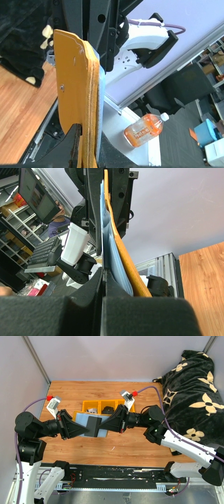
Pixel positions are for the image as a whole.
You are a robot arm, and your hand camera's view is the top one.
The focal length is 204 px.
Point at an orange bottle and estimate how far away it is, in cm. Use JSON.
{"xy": [143, 129], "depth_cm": 83.6}
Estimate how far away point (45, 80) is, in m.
0.787
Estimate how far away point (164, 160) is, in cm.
259.6
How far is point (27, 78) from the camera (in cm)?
71.4
